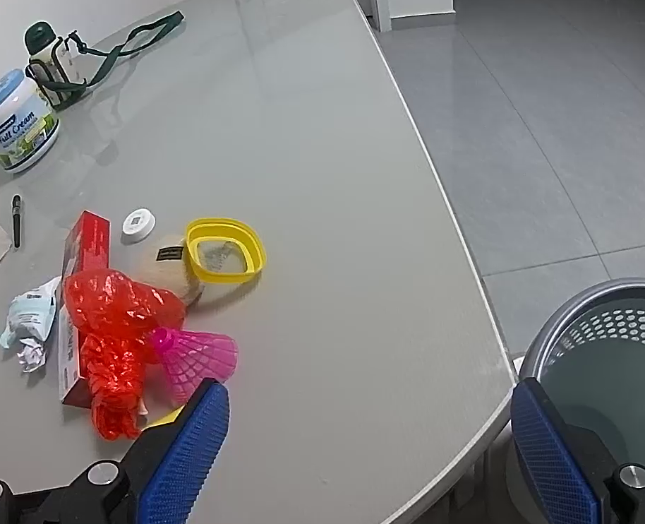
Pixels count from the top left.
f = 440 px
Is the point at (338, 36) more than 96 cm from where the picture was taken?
No
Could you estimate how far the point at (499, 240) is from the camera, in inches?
49.3 in
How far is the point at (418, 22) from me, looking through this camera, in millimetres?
2188 mm
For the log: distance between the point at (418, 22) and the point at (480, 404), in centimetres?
244.8 cm
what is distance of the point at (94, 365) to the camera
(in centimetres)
29.4 cm
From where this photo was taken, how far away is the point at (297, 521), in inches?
10.5 in
